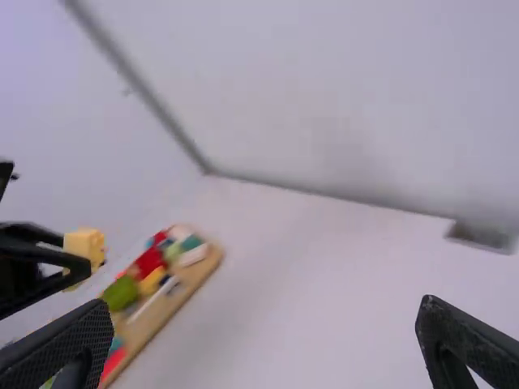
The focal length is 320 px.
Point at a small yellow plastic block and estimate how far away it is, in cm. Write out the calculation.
Position in the image: (148, 285)
Opposite edges: (139, 293), (165, 271)
Span in the image = √((165 - 139)² + (293 - 271)²) = 34 px
True span ≈ 6.3 cm
Depth = focal length · true span / span in the image = 320 · 6.3 / 34 = 59.3 cm
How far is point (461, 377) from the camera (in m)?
0.079
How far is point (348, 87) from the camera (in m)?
0.365
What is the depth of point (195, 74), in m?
0.570
